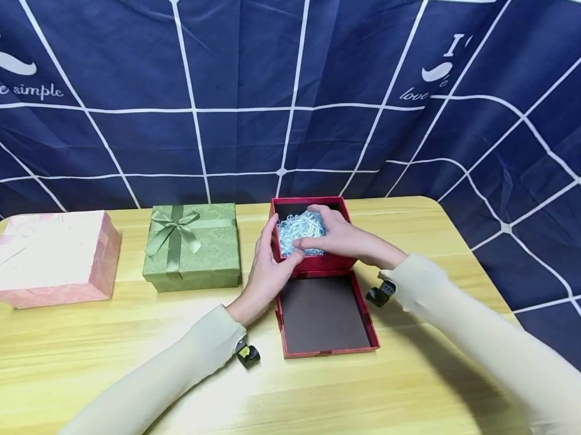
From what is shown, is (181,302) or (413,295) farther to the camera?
(181,302)

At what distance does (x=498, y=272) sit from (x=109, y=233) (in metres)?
0.775

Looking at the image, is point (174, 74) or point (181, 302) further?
point (181, 302)

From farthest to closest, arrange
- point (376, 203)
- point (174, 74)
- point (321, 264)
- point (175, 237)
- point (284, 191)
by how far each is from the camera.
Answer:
point (376, 203) → point (284, 191) → point (321, 264) → point (175, 237) → point (174, 74)

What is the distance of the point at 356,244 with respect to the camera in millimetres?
428

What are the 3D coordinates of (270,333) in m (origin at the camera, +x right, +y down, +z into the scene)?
(-0.035, 0.224, 0.487)

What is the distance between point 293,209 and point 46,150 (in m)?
0.454

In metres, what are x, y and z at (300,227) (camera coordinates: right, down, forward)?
(0.018, 0.020, 0.540)

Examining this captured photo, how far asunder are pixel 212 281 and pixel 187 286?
0.045 metres

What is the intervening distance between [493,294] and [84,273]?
75.1cm

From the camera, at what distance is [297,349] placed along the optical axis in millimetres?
472

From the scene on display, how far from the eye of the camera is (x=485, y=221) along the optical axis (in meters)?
0.625

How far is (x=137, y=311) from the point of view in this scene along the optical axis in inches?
18.62

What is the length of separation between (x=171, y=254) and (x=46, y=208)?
13.98 inches

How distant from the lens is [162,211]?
489 millimetres

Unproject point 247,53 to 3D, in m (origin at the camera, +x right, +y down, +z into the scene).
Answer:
(-0.057, -0.242, 0.370)

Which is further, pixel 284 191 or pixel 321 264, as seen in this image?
pixel 284 191

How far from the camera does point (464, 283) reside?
61.5cm

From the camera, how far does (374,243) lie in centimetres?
42.7

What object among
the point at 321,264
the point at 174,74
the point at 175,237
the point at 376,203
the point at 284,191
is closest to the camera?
the point at 174,74

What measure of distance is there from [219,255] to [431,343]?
1.314 ft

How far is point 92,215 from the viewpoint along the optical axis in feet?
1.531

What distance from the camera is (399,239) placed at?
0.659 meters
